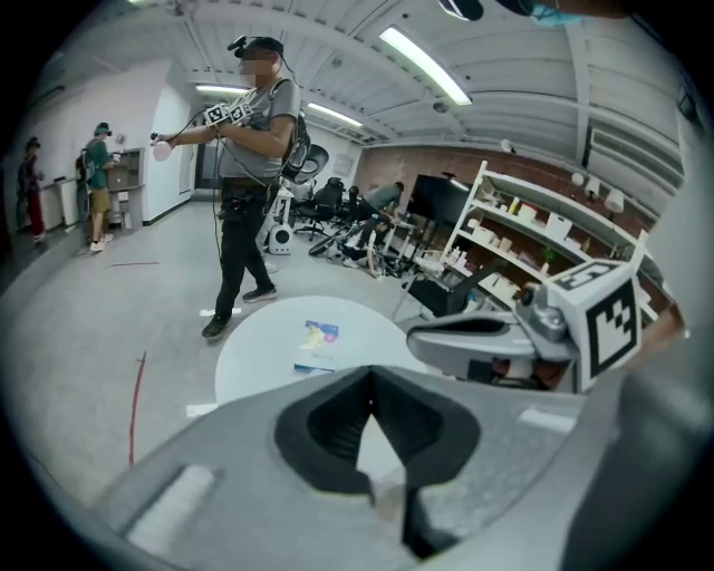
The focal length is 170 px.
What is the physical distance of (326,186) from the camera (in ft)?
9.228

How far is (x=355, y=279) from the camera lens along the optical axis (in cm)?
213.2

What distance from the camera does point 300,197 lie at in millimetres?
3391

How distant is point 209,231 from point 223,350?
110.39 inches

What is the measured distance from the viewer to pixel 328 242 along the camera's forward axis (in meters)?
2.301

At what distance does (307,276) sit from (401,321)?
44.64 inches

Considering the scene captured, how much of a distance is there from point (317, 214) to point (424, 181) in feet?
6.570

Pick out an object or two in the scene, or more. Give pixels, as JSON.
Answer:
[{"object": "headset", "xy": [261, 45]}]

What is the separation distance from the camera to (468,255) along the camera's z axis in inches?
92.34

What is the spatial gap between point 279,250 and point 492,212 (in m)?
2.702

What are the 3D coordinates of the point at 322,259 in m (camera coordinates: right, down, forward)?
(-0.560, -0.328, 2.334)

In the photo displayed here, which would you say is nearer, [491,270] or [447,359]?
[447,359]

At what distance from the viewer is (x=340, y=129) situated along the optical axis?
3.776 m

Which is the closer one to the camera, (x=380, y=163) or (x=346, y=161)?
(x=380, y=163)

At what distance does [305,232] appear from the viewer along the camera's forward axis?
3085 millimetres

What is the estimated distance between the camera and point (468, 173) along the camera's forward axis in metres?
2.317

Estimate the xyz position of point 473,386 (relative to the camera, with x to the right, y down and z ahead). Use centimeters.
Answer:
(5.0, 4.7, 6.1)
